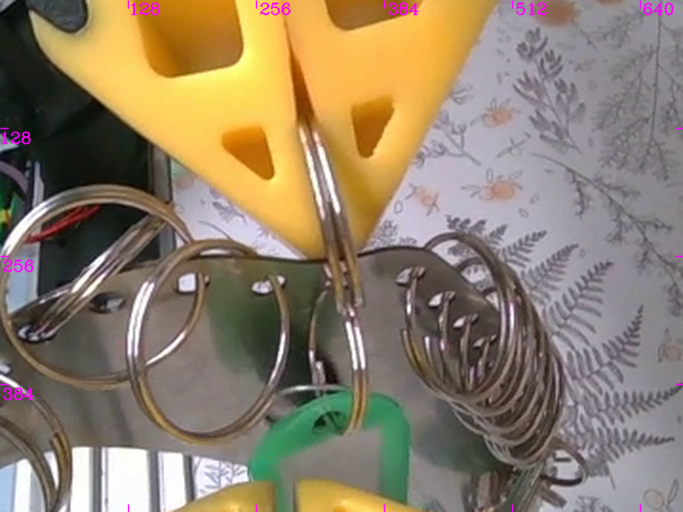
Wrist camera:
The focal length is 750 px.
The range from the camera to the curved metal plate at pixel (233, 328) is 100mm.
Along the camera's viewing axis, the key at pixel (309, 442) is 103mm out.
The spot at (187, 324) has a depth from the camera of 98mm.
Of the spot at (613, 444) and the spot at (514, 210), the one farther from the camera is the spot at (514, 210).
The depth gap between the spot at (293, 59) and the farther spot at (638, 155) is 368mm.
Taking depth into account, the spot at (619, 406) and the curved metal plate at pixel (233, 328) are 308mm apart.
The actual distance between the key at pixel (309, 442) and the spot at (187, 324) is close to 23mm.
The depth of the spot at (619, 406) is 365mm.
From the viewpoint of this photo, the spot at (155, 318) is 98mm away.
